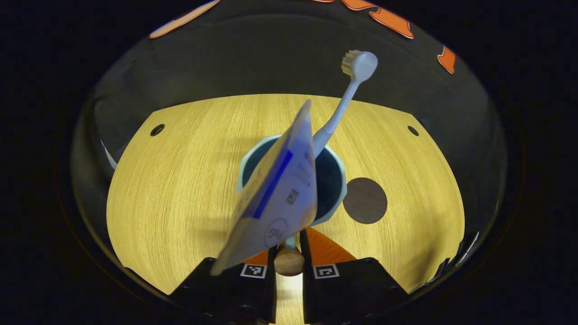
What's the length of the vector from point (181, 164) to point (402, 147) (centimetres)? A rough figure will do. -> 52 cm.
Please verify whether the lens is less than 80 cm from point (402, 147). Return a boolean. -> True
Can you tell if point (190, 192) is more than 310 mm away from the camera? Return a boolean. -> False
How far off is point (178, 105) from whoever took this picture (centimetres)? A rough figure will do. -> 33 cm.
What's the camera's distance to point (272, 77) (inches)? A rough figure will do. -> 12 in.
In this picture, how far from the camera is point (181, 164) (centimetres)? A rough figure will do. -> 24 cm.
